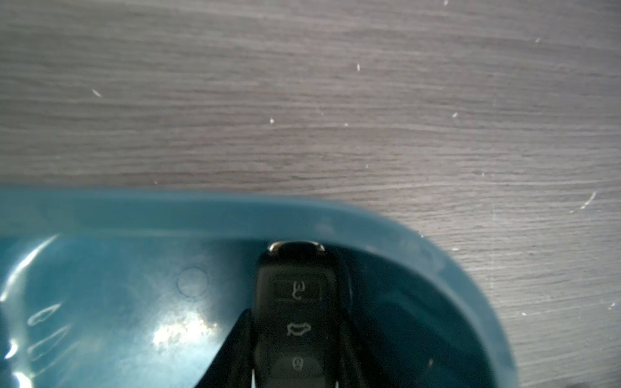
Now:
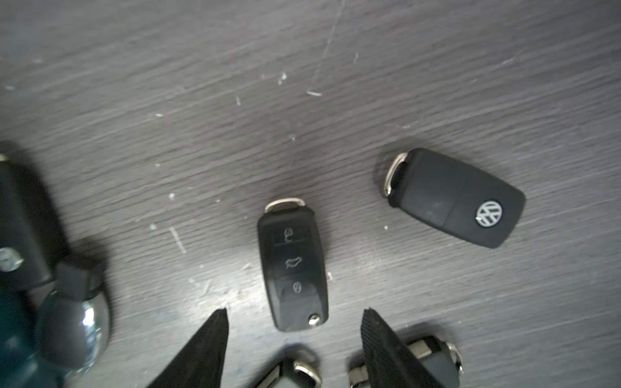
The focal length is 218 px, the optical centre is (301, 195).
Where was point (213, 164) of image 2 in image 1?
[554, 360]
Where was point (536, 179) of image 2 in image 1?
out of view
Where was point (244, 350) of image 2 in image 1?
out of view
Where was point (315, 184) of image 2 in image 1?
out of view
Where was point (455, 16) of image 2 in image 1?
out of view
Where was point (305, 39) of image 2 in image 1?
out of view
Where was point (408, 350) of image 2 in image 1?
on the gripper
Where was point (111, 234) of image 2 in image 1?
out of view
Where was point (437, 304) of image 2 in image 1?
out of view
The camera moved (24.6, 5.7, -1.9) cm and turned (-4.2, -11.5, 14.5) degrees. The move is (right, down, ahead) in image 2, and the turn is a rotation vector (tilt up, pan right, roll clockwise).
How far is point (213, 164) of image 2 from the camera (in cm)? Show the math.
Same point in image 1: (554, 360)
Lens distortion: small, but non-square pixels can throw off triangulation
Depth by eye ≈ 12.1 cm
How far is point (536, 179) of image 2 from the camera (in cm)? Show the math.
Same point in image 1: out of view, so can't triangulate
Depth by eye ≈ 12.0 cm
